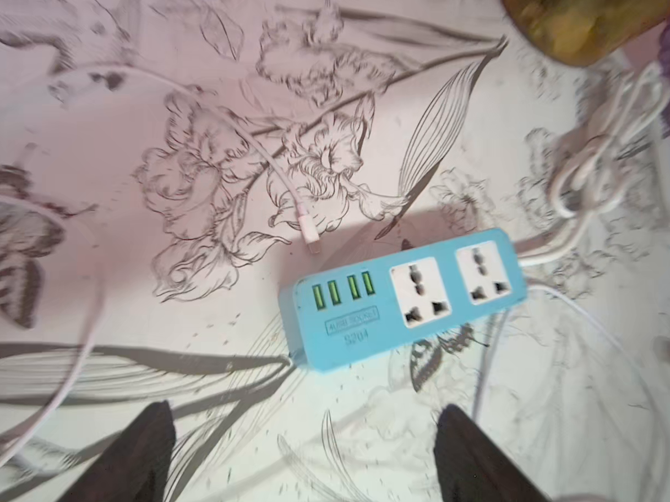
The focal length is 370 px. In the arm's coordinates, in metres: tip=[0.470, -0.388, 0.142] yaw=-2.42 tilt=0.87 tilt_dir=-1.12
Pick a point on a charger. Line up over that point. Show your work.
Charger: at (354, 310)
Spot straight below the gripper: (240, 393)
Offset right in the image ≈ 0.055 m
Offset up in the image ≈ 0.040 m
Image right, in the arm's axes = (cos(yaw), sin(yaw)) = (cos(-2.42), sin(-2.42)) = (-0.751, -0.661)
Image up, in the arm's axes = (-sin(yaw), cos(yaw)) = (0.661, -0.751)
Move = offset right * image right + offset up * image up = 0.055 * (-0.751, -0.661) + 0.040 * (0.661, -0.751) = (-0.015, -0.066) m
New position = tip + move = (0.470, -0.388) + (-0.015, -0.066) = (0.455, -0.454) m
Length of the move = sqrt((-0.015)^2 + (-0.066)^2) = 0.068 m
Lined up to begin with (within 0.02 m)? 0.068 >= 0.02, so no
